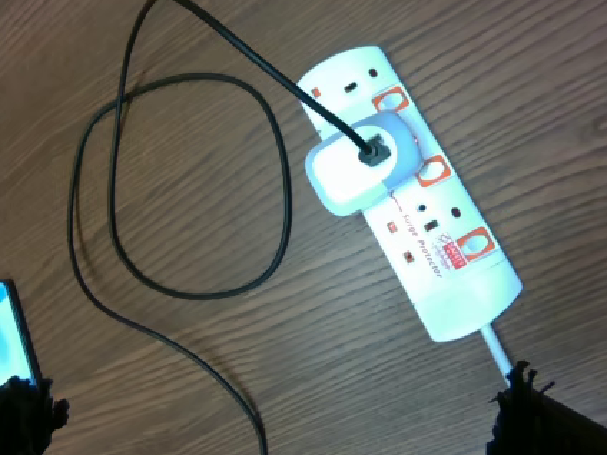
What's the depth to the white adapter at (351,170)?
28.8cm.
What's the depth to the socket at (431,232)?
30.5cm.
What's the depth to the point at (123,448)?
40.8cm.
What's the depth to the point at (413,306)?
33.3cm.
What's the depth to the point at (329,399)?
35.1cm.
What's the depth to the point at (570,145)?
30.5cm.
